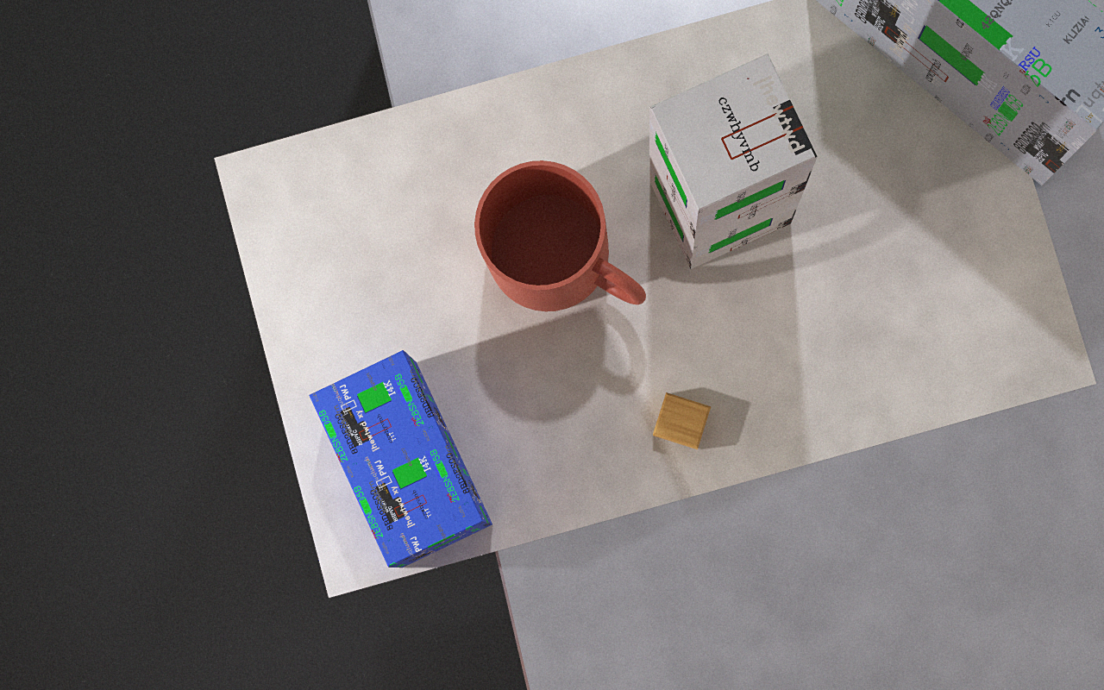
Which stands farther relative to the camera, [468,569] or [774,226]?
[468,569]

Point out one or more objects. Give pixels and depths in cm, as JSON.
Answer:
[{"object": "mug", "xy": [548, 238], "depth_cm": 139.3}]

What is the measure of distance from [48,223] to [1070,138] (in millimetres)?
1438

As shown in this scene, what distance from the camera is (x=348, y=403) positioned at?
1.314 m

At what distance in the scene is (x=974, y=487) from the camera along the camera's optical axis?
136.5cm

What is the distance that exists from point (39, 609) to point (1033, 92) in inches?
57.81

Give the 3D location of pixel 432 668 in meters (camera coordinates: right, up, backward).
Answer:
(-0.134, -0.364, -2.297)

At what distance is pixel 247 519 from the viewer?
7.631 ft

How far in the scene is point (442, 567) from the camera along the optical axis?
2309 millimetres

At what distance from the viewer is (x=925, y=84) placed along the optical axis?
1.385 meters

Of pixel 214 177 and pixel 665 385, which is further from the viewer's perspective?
pixel 214 177

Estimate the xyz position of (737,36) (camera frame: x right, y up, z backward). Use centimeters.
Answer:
(12.7, 21.2, -140.7)

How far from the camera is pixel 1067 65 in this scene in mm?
1220

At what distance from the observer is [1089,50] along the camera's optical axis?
4.004 ft

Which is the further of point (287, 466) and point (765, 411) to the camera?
point (287, 466)

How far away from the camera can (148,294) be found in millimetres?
2361

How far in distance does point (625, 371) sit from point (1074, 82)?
356mm

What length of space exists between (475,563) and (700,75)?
1.019 metres
